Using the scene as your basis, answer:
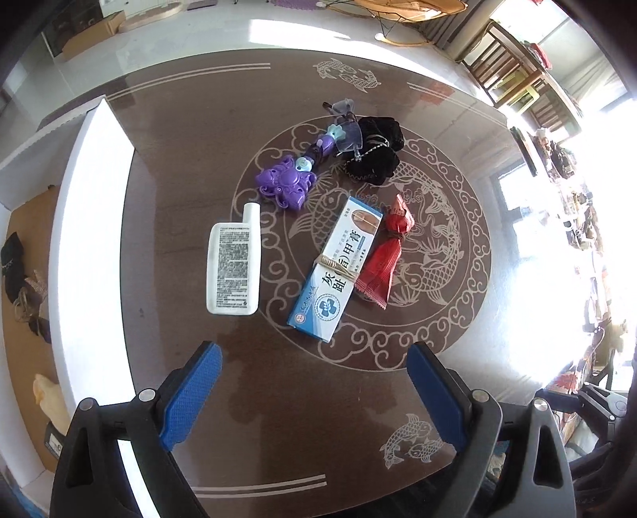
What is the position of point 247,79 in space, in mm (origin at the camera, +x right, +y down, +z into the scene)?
(-95, -292, 268)

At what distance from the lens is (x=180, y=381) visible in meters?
0.078

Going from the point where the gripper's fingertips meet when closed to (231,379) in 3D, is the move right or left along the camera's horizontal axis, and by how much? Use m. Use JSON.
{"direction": "left", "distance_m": 0.078}

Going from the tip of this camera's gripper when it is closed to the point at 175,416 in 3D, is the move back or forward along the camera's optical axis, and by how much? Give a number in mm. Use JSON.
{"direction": "back", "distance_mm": 64}

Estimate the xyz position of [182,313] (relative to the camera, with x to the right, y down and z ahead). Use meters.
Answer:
(-0.126, 0.036, 0.214)

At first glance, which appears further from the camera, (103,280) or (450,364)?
(450,364)

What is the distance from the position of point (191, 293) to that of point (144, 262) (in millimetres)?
65

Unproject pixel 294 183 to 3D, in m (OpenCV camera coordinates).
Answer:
(-0.017, -0.093, 0.235)

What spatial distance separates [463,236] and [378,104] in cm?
24.0

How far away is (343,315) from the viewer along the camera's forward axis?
24.6 centimetres

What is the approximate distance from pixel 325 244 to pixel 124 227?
224 millimetres

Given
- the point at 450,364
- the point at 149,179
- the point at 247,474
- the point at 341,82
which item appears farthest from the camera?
the point at 341,82

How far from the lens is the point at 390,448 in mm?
235

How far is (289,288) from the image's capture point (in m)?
0.239

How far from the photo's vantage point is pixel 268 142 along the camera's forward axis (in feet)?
0.844

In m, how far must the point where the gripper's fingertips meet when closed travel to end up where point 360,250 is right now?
0.128

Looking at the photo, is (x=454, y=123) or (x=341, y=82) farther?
(x=454, y=123)

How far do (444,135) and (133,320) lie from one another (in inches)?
20.45

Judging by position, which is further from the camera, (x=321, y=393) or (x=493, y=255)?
(x=493, y=255)

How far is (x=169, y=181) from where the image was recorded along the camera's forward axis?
0.748 feet

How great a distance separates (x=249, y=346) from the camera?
0.223 meters

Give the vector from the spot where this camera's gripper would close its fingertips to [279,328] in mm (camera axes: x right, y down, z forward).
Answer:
(-31, 15, 101)

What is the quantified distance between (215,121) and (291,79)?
13.9 centimetres

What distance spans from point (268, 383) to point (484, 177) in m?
0.465

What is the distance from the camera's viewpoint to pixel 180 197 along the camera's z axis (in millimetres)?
228

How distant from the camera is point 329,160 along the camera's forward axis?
0.269 meters

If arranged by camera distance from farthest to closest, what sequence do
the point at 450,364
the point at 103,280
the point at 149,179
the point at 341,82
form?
the point at 341,82 → the point at 450,364 → the point at 149,179 → the point at 103,280
